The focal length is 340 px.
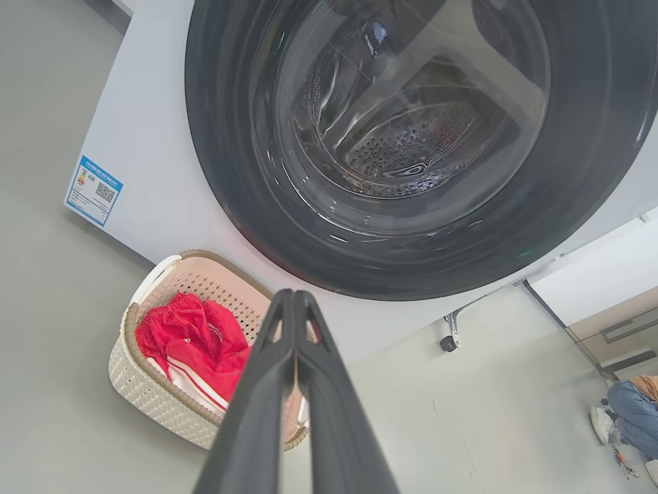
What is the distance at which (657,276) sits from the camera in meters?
2.907

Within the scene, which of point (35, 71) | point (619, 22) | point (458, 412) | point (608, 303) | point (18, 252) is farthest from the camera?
point (608, 303)

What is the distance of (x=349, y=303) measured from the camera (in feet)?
1.690

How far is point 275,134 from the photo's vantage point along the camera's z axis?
388mm

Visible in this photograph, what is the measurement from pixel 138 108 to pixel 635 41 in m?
0.472

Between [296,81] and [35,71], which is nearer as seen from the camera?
[296,81]

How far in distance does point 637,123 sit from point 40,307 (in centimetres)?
65.2

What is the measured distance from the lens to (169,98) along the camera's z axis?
35.0cm

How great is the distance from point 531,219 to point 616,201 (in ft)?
0.365

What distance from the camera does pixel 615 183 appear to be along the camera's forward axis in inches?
13.13

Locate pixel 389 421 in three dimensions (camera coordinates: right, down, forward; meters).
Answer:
(0.130, 0.378, 0.754)

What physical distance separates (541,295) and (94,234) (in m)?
3.577

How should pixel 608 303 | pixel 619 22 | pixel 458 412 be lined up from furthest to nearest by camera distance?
pixel 608 303, pixel 458 412, pixel 619 22

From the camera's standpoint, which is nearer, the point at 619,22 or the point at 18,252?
the point at 619,22

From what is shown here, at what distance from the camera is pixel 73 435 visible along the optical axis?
33.7 cm

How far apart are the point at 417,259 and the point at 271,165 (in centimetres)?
20.7

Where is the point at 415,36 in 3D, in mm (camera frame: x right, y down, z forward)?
(87, -212, 343)

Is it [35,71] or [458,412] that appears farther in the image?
[458,412]

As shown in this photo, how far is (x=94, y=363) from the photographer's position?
1.284 ft

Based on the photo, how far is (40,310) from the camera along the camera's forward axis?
0.377 m

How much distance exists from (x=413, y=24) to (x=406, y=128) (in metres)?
0.107

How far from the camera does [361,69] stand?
0.369 meters

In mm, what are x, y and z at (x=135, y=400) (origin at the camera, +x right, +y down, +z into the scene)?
(-201, 161, 331)
